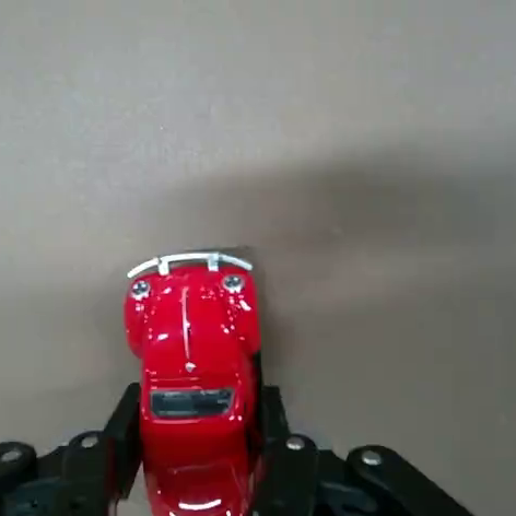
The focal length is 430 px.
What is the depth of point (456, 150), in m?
0.139
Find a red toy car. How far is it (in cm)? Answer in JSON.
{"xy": [190, 308], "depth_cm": 13.4}
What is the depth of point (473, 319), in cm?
15.1
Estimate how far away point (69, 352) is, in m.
0.170
